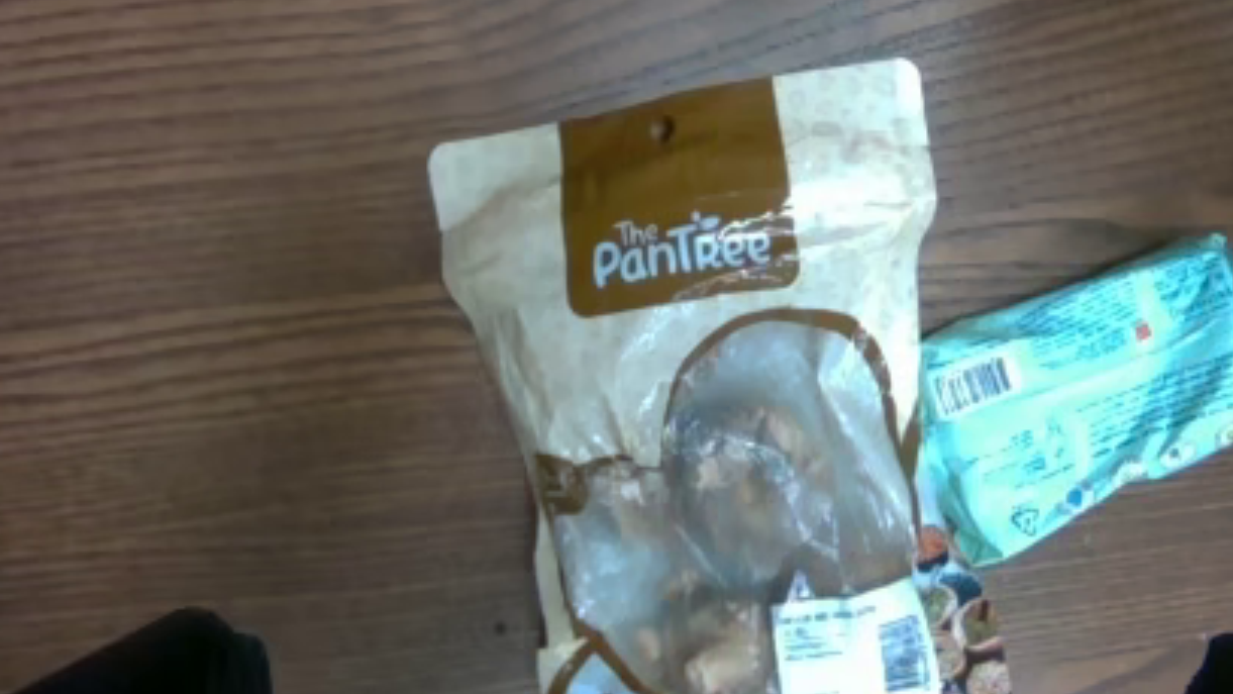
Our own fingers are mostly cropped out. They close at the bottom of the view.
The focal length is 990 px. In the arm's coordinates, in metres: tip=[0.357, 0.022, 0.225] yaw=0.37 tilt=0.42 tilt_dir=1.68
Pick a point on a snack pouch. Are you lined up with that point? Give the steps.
Snack pouch: at (680, 234)
Going straight down, the gripper lands at: (643, 403)
Gap right in the image ≈ 0.011 m
Gap up in the image ≈ 0.050 m
Image right, in the arm's axes = (cos(yaw), sin(yaw)) = (cos(0.37), sin(0.37)) = (0.932, 0.362)
Image up, in the arm's axes = (-sin(yaw), cos(yaw)) = (-0.362, 0.932)
Move = gap right × image right + gap up × image up = 0.011 × (0.932, 0.362) + 0.050 × (-0.362, 0.932) = (-0.008, 0.051) m
New position = tip + move = (0.357, 0.022) + (-0.008, 0.051) = (0.349, 0.073) m
Length of the move = √((-0.008)² + 0.051²) = 0.052 m
Lined up (within 0.02 m)? 0.052 ≥ 0.02, so no
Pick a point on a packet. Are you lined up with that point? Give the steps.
Packet: at (1092, 383)
Going straight down, the gripper lands at: (643, 403)
Gap right in the image ≈ 0.146 m
Gap up in the image ≈ 0.003 m
Image right, in the arm's axes = (cos(yaw), sin(yaw)) = (cos(0.37), sin(0.37)) = (0.932, 0.362)
Image up, in the arm's axes = (-sin(yaw), cos(yaw)) = (-0.362, 0.932)
Move = gap right × image right + gap up × image up = 0.146 × (0.932, 0.362) + 0.003 × (-0.362, 0.932) = (0.135, 0.056) m
New position = tip + move = (0.357, 0.022) + (0.135, 0.056) = (0.492, 0.078) m
Length of the move = √(0.135² + 0.056²) = 0.146 m
Lined up (within 0.02 m)? 0.146 ≥ 0.02, so no
